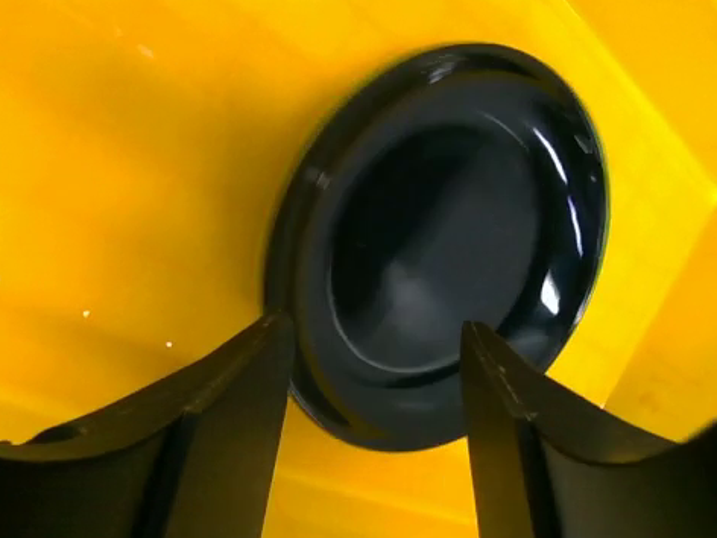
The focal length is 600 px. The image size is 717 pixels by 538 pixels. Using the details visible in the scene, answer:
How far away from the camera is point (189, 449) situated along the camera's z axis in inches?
3.20

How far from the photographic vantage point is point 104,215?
176mm

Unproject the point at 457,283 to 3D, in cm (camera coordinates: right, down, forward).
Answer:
(3.8, 0.5, 22.7)

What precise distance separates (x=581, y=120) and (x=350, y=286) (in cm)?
10.5

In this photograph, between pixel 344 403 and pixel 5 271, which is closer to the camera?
pixel 5 271

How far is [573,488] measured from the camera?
52mm

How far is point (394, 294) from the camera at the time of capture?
21.4cm

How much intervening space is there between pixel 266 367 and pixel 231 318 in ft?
0.267

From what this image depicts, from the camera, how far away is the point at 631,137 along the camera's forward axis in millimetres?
263

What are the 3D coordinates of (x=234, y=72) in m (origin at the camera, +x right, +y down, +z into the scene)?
(-0.037, -0.059, 0.180)

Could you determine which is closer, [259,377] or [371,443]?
[259,377]

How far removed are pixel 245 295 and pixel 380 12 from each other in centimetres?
10.4

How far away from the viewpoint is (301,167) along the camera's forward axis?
0.177 m

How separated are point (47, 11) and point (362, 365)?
14.2cm

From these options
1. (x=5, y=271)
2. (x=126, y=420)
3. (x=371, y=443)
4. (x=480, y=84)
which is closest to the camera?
(x=126, y=420)

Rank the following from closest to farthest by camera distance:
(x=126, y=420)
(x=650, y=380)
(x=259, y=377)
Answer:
1. (x=126, y=420)
2. (x=259, y=377)
3. (x=650, y=380)

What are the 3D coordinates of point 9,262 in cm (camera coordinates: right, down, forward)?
(-9.6, -0.2, 16.9)

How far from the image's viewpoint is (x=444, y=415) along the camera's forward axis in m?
0.233

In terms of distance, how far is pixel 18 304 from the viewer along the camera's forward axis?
0.173 meters

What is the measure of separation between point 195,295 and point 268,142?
2.14 inches

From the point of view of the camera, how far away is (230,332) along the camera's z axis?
205mm

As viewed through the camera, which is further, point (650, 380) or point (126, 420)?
point (650, 380)

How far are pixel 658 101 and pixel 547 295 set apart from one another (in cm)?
10.1
